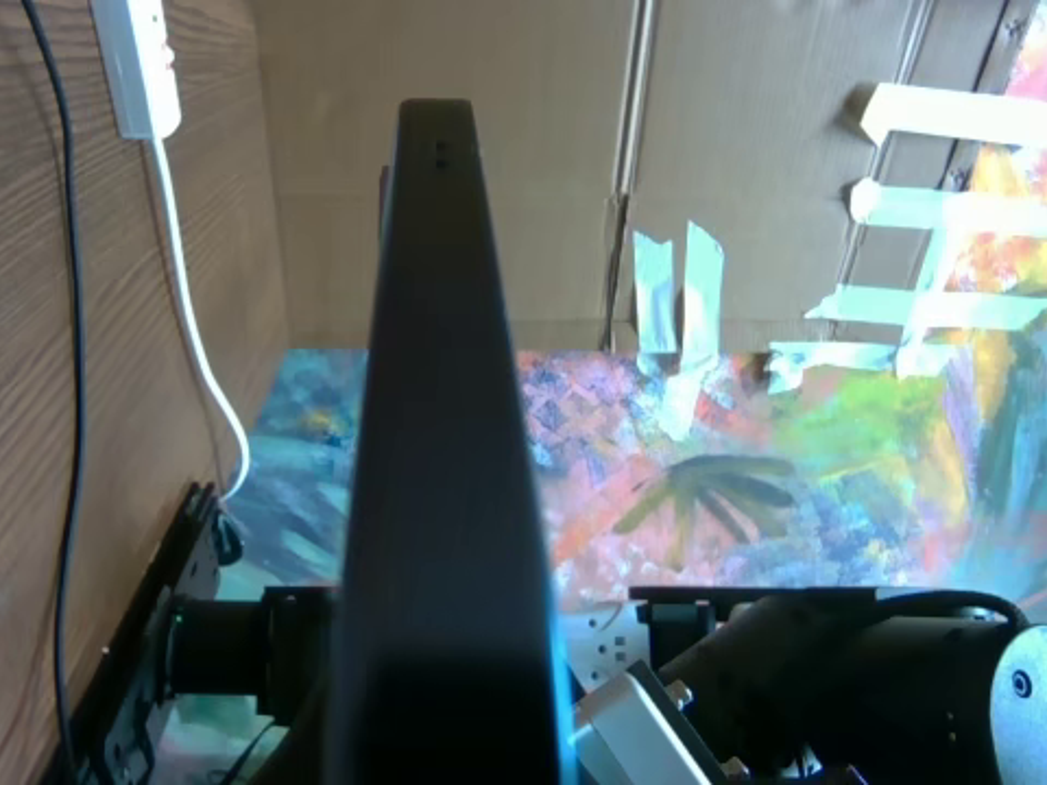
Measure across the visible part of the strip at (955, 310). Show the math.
Actual size ≈ 31.5 cm
Edge pixels: (821, 302), (1037, 315)
Size in the image = sqrt((1037 - 821)^2 + (315 - 302)^2) = 216 px
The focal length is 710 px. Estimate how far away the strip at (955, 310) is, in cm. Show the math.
Depth = focal length * actual size / size in the image = 710 * 31.5 / 216 = 103.5 cm
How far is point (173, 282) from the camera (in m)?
0.559
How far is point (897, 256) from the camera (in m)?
0.942
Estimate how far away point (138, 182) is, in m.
0.496
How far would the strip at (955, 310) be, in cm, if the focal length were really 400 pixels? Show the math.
Depth = focal length * actual size / size in the image = 400 * 31.5 / 216 = 58.3 cm
